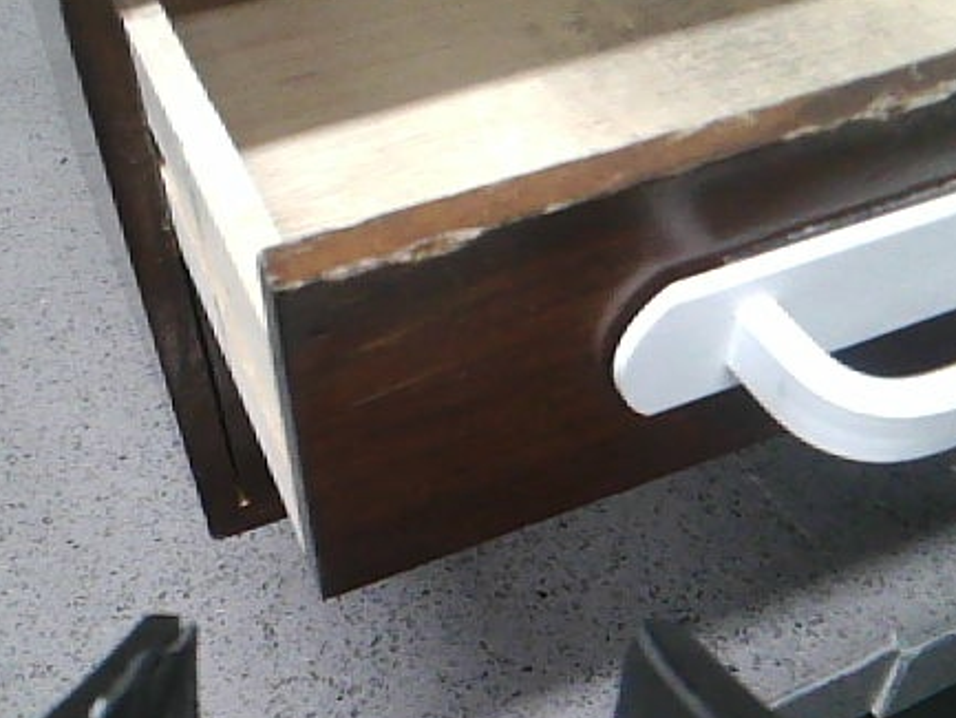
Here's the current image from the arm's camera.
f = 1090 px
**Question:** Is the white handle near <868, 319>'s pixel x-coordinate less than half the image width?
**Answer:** no

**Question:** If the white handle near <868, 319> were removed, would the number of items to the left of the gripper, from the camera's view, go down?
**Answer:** no

